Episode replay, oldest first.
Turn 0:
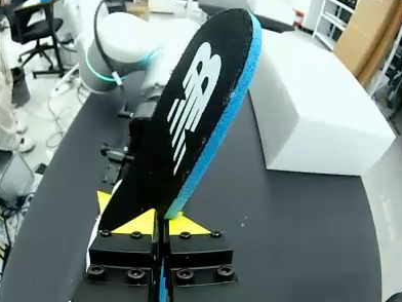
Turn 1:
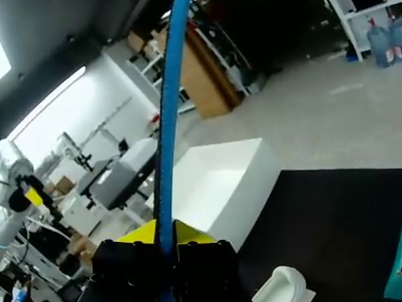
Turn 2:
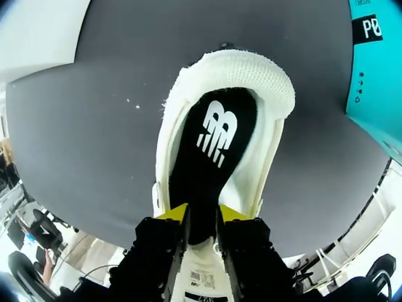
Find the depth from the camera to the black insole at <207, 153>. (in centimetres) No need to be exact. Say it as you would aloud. Fourteen centimetres.
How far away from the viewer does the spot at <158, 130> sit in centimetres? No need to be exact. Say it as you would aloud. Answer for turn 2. Seventeen centimetres.
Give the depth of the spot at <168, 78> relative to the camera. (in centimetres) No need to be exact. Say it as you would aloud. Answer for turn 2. Fifteen centimetres.
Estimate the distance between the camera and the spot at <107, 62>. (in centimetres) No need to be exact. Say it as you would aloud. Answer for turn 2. Fourteen centimetres.
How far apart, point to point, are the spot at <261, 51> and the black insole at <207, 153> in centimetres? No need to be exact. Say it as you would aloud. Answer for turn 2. Thirteen centimetres.
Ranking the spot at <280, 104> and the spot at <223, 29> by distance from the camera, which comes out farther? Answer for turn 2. The spot at <223, 29>.
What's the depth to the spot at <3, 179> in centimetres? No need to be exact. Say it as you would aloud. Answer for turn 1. Thirty-nine centimetres.
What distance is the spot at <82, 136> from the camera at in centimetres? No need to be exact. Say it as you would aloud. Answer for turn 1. Four hundred twenty-five centimetres.
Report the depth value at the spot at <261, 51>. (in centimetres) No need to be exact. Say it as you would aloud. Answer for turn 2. Thirteen centimetres.
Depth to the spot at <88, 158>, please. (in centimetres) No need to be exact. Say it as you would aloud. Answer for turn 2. Nineteen centimetres.
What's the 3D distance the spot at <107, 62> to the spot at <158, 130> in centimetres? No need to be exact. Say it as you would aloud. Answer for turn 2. Eleven centimetres.
